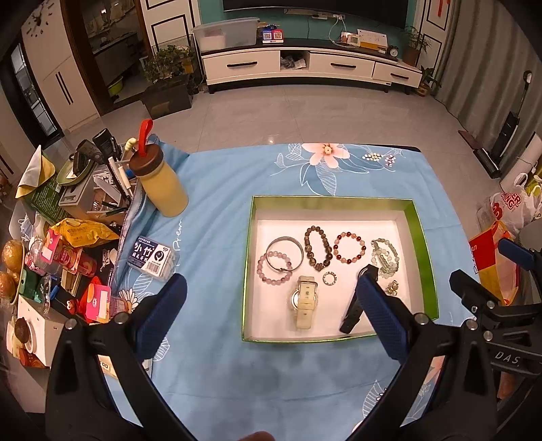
Between the point at 357,378 and the point at 159,119, the one closer to the camera is the point at 357,378.
The distance from the camera to the point at 201,72 is 1.40 metres.
From the camera's viewpoint, the closer of the point at 165,93 and the point at 409,300 is the point at 409,300.
The range from the camera to the point at 348,129 is 1.23 metres.
The picture puts the point at 316,100 at a depth of 1.42 metres.
As the crow flies, the point at 159,119 to the point at 409,300 is 1.81 metres.
